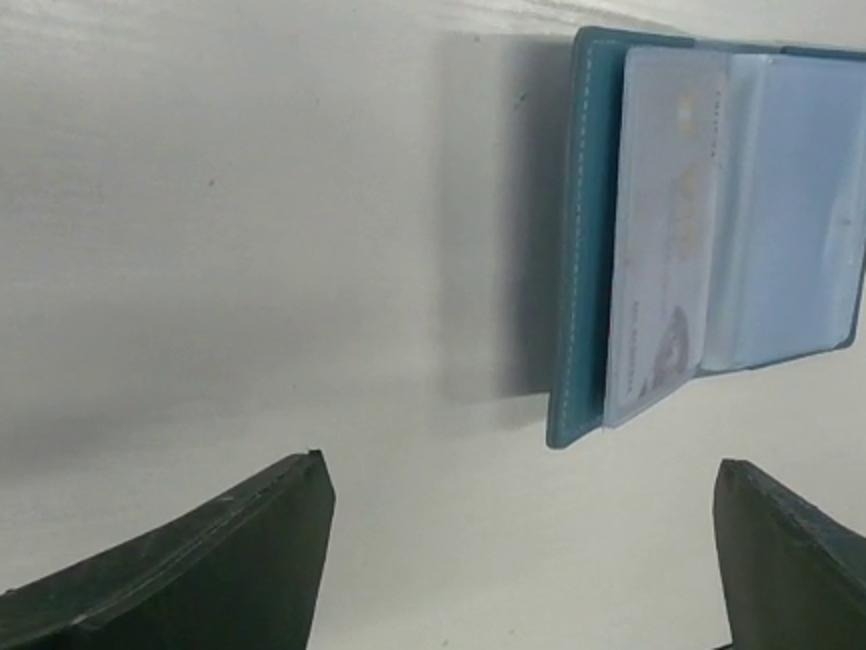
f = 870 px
### Would the centre of the photo get closer to the card holder located at (803,201) if the card holder located at (803,201) were nudged slightly leftward? Return JSON.
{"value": "yes"}

### If an object sitting exactly at the photo's centre swapped places with the protruding credit card located at (673,77), which way would the protruding credit card located at (673,77) move, left or right? Return JSON.
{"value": "left"}

### A card covers exactly one half of the image, right or left. Which half must it be if the part of the card holder located at (803,201) is hidden? Return JSON.
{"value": "right"}

